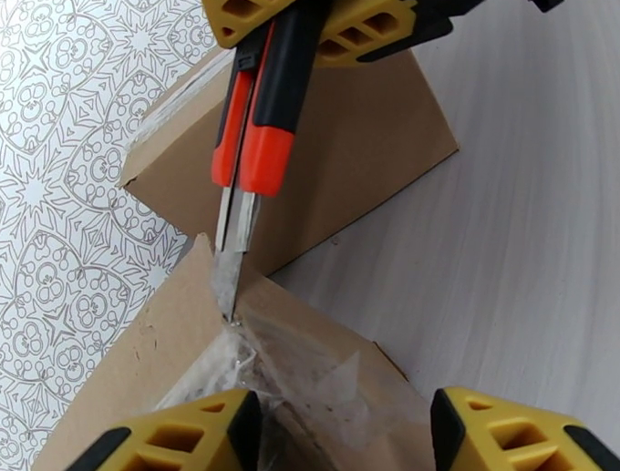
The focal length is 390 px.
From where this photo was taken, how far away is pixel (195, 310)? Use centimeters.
Seen from the camera, pixel (195, 310) lies at a depth of 14.1 centimeters.
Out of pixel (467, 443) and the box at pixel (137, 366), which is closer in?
The nearer to the camera, of pixel (467, 443) and the box at pixel (137, 366), is pixel (467, 443).
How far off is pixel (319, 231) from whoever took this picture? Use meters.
Pixel (319, 231) appears at a camera distance of 0.334 meters.
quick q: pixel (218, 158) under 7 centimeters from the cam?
No.
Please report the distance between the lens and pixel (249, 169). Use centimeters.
Seen from the camera, pixel (249, 169) lies at a depth of 10.9 centimeters.
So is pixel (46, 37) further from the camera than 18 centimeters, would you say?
Yes.
